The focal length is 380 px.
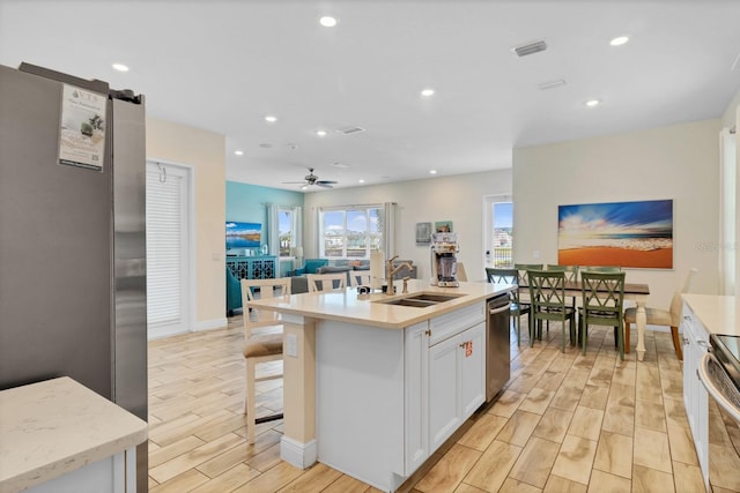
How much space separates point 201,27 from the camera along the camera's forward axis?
270 cm

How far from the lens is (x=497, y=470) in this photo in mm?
2105

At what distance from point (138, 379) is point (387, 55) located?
9.57 ft

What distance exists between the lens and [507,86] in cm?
372

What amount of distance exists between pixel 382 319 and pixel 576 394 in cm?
231

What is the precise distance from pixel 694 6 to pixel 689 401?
8.38 feet

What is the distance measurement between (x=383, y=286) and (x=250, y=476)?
1414mm

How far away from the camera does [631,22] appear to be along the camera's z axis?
104 inches

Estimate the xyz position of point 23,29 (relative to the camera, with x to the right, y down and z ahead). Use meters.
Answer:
(-2.46, -1.55, 2.71)

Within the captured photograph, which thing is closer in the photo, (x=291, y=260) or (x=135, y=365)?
(x=135, y=365)

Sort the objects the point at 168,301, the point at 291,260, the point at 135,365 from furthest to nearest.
the point at 291,260
the point at 168,301
the point at 135,365

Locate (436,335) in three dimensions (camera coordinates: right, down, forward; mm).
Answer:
(369, 494, 2111)

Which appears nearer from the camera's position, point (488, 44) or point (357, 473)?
point (357, 473)

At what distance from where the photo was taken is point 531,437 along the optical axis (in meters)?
2.47

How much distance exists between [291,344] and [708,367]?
6.06 ft

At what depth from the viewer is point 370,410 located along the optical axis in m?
1.95

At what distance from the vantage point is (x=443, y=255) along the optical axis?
10.3 feet

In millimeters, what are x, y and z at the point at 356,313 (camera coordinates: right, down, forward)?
(-70, 352, 1997)

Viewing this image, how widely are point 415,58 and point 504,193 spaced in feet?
18.8

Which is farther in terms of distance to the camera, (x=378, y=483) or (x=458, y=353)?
(x=458, y=353)

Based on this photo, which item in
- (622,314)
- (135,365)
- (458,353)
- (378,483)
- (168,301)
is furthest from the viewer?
(168,301)

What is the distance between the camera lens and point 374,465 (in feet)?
6.42

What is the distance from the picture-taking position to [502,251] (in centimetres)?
852
